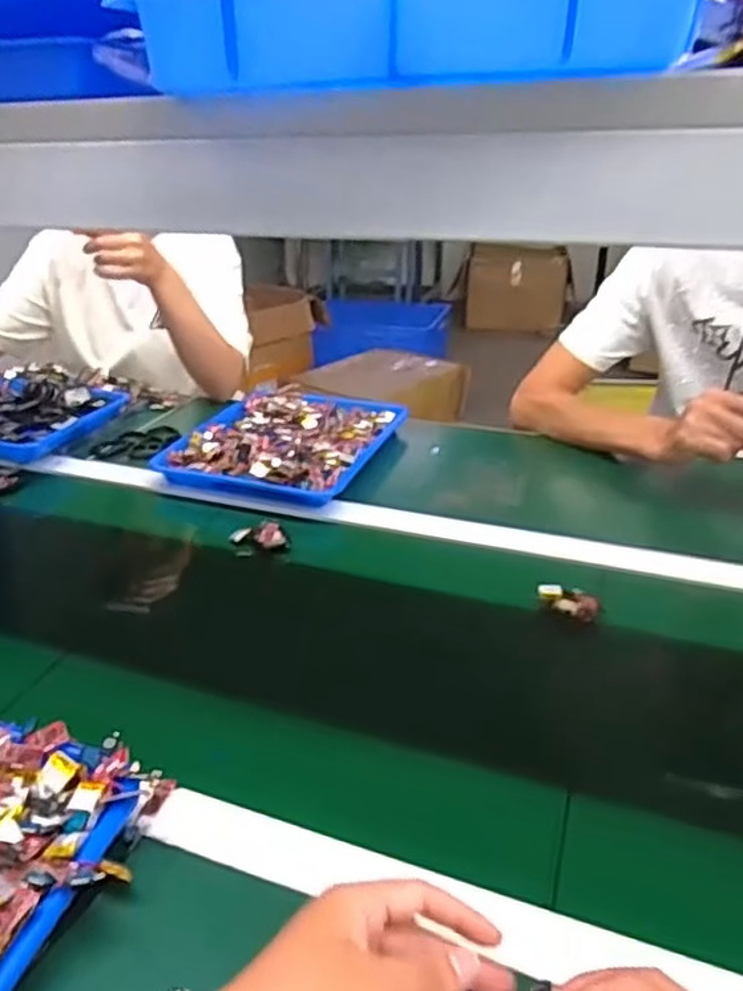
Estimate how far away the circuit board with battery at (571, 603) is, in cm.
70.7
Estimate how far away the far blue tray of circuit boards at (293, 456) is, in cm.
104.7
